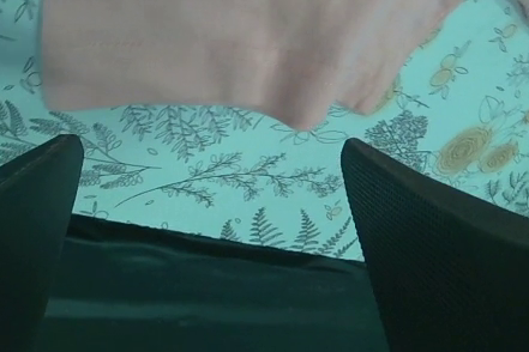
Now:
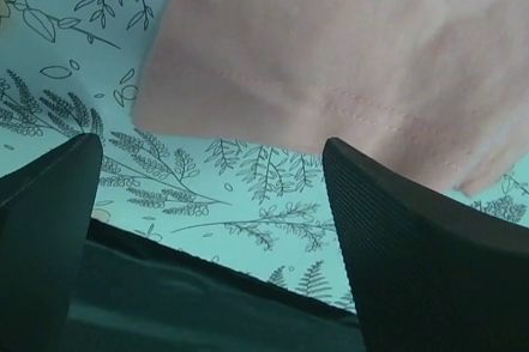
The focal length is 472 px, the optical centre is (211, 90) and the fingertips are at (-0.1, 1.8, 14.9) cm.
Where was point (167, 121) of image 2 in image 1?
[77, 98]
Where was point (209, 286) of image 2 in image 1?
[169, 255]
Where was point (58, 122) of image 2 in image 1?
out of view
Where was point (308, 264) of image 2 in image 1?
[252, 212]
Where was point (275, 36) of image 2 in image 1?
[145, 2]
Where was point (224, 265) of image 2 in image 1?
[175, 229]
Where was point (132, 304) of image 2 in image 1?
[101, 289]
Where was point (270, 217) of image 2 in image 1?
[200, 173]
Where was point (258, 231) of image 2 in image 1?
[194, 189]
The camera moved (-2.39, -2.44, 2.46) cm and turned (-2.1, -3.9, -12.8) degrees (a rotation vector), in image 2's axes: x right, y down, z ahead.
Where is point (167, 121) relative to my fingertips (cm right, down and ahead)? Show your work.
Match in image 1: (77, 98)
Lens distortion: small
Corrected for the turn = (77, 98) rotated by (2.1, 3.9, 12.8) degrees = (114, 55)
Parallax in y = 55 - 121 = -66 px
Pixels from centre = 55 - 90 = -35 px
Depth = (focal length · move down - pixels from centre · move ahead) / parallax = (472 · (-2.44) - (-35) · 2.46) / (-66) = (-1151.68 - (-86.1)) / (-66) = -1065.58 / (-66) = 16.1 cm
Right of the camera = (x - centre x) · depth / focal length = (167 - 211) · 16.1 / 472 = -1.5 cm
Down from the camera = (y - centre y) · depth / focal length = (121 - 90) · 16.1 / 472 = 1.1 cm
From the fingertips = (right, down, depth) - fingertips = (-1.5, 1.1, 16.1) - (-0.1, 1.8, 14.9) = (-1.4, -0.7, 1.2) cm
Would closing now pinch that exact spot? maybe
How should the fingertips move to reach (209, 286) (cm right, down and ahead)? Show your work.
Match in image 1: (169, 255)
Lens distortion: small
Corrected for the turn = (169, 255) rotated by (2.1, 3.9, 12.8) degrees = (168, 225)
Parallax in y = 225 - 286 = -61 px
Pixels from centre = 225 - 90 = 135 px
Depth = (focal length · move down - pixels from centre · move ahead) / parallax = (472 · (-2.44) - 135 · 2.46) / (-61) = (-1151.68 - 332.1) / (-61) = -1483.78 / (-61) = 24.3 cm
Right of the camera = (x - centre x) · depth / focal length = (209 - 211) · 24.3 / 472 = -0.1 cm
Down from the camera = (y - centre y) · depth / focal length = (286 - 90) · 24.3 / 472 = 10.1 cm
From the fingertips = (right, down, depth) - fingertips = (-0.1, 10.1, 24.3) - (-0.1, 1.8, 14.9) = (0.0, 8.3, 9.4) cm
Would closing now pinch that exact spot? no
